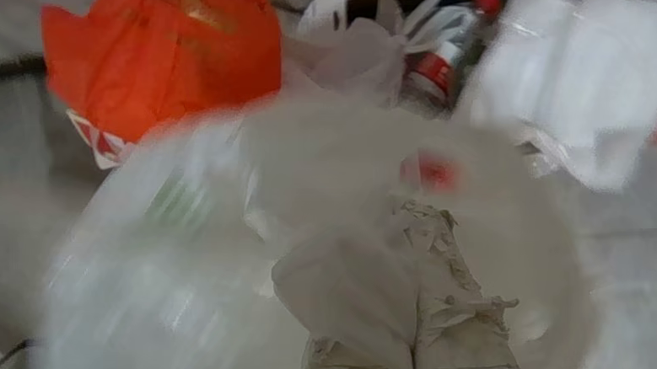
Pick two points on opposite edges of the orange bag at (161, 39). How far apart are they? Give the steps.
True size: about 24.4 cm
Edge pixels: (48, 80), (269, 2)
Apparent size = sqrt((269 - 48)^2 + (80 - 2)^2) = 234 px
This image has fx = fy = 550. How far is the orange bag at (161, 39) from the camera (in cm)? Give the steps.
Distance from the camera = focal length * true size / apparent size = 550 * 24.4 / 234 = 57.4 cm
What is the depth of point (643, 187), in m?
0.763
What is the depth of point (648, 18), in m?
0.621
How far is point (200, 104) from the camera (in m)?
0.563
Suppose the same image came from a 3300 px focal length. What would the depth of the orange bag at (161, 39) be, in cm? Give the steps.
Distance from the camera = focal length * true size / apparent size = 3300 * 24.4 / 234 = 344.1 cm
